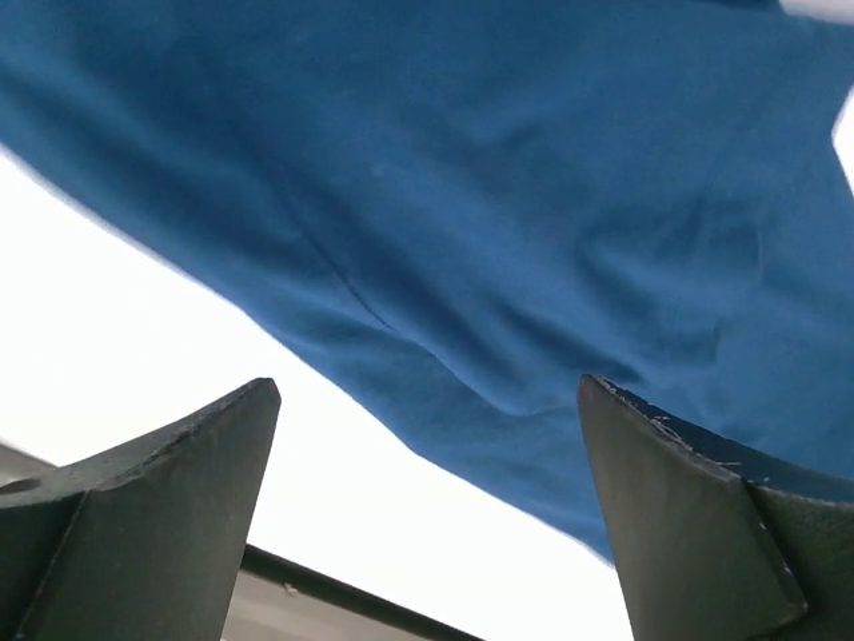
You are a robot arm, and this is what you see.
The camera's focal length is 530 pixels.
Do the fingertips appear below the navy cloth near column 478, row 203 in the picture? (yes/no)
yes
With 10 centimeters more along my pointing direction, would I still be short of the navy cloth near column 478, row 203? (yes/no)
no
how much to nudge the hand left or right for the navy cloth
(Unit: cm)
right by 2.1 centimeters
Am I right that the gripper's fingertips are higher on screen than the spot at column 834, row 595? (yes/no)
yes
